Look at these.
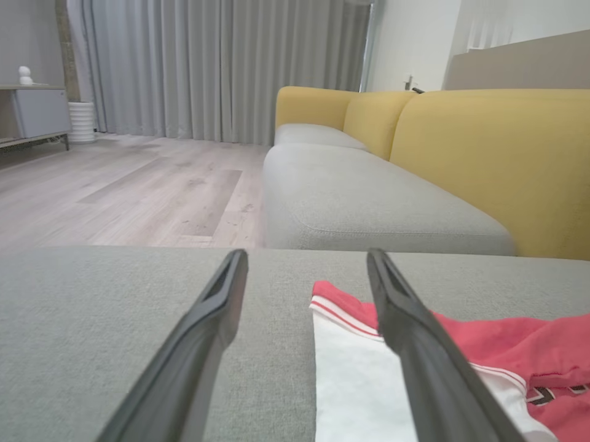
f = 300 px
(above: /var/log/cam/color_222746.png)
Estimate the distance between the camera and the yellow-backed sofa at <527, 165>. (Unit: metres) Depth: 0.72 m.
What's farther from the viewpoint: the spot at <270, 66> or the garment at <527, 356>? The more distant is the spot at <270, 66>.
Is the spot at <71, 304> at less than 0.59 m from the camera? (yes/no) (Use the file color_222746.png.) Yes
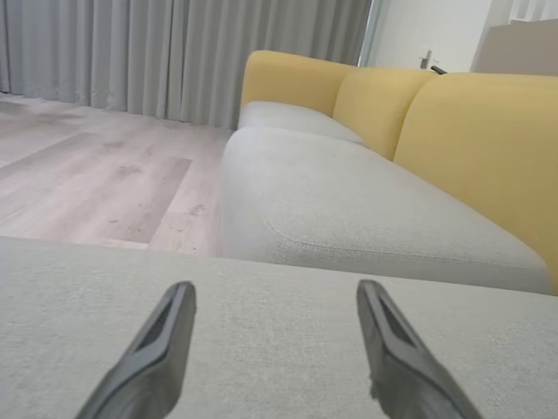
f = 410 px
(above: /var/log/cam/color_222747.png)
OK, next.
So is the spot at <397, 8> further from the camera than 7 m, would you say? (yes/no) No
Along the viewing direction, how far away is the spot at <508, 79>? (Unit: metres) I'd say 1.16 m.
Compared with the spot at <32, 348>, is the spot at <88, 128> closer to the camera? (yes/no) No
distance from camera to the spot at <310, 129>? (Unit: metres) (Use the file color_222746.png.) 2.34 m.
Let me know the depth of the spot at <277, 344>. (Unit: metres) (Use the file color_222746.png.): Somewhere near 0.25 m.
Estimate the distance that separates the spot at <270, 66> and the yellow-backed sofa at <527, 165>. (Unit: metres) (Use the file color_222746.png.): Roughly 3.18 m.
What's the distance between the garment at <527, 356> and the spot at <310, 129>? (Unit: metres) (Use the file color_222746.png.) That's roughly 2.27 m.
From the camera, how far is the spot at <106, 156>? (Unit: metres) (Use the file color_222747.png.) The depth is 2.12 m.
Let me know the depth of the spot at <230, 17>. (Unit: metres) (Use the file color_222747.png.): The camera is 3.45 m from the spot at <230, 17>.
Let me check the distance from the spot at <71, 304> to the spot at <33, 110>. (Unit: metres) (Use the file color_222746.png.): roughly 2.58 m
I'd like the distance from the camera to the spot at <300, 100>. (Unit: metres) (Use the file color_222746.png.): That's 2.75 m.
